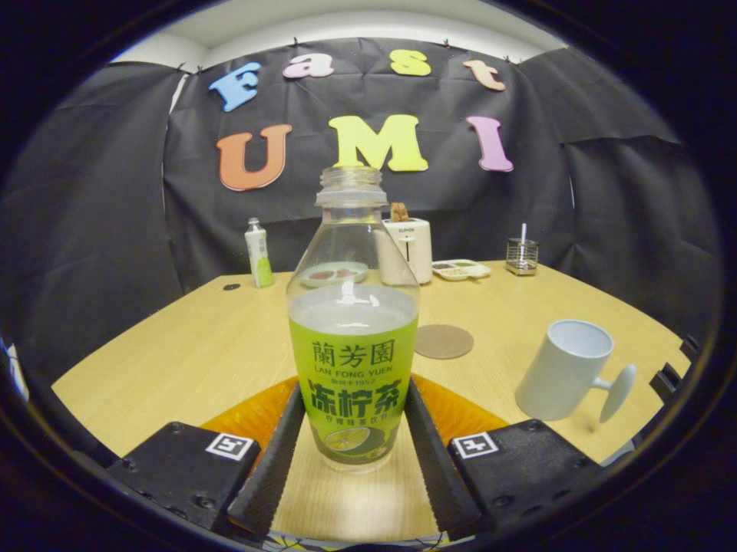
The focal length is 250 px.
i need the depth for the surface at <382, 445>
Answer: About 4.2in.
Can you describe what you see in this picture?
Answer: Your gripper is around a clear bottle with a green label at a wooden table, with a mug, a toaster and other items around it and colourful letters on a black curtain behind.
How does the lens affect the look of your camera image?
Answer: It looks like a fisheye view, with strong curved distortion and dark, rounded edges.
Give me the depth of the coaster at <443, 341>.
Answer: About 12.5in.
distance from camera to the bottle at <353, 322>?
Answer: About 3.4in.
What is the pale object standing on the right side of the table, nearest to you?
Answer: A light blue-grey mug
